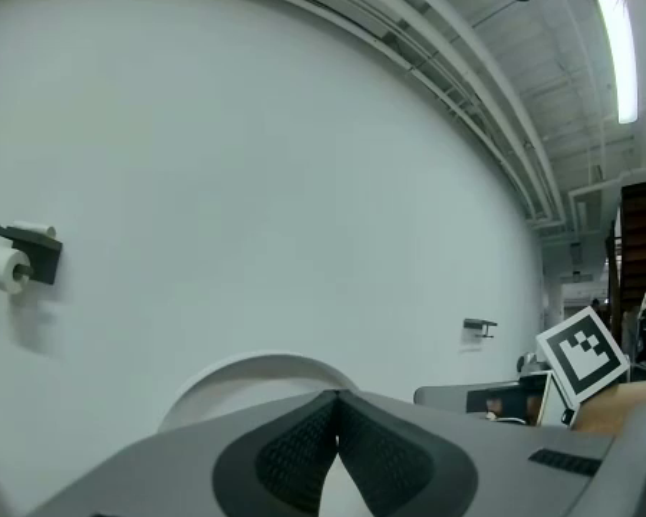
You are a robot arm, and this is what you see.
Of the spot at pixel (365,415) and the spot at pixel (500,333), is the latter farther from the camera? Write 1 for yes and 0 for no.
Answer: 1
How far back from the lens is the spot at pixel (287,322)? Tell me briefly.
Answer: Depth: 552 millimetres.
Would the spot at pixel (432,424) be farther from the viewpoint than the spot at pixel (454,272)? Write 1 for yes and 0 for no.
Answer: 0
